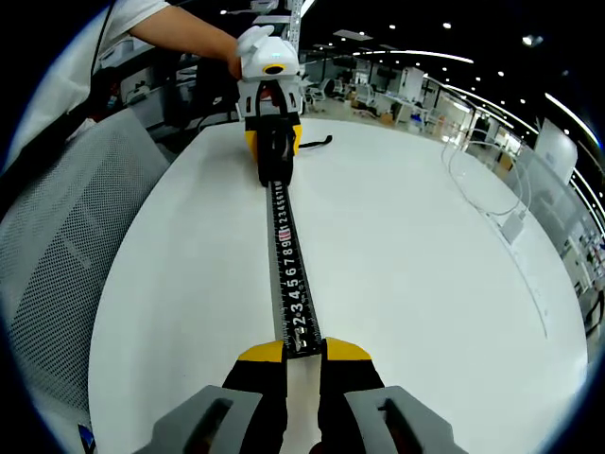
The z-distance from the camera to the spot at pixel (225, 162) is 0.293 metres.
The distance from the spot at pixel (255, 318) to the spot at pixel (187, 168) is 0.281 metres.
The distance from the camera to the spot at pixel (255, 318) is 0.133 metres.
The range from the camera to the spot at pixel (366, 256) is 0.179 metres.
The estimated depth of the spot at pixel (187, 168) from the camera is 0.280 metres.
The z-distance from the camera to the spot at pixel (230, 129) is 0.435 metres.
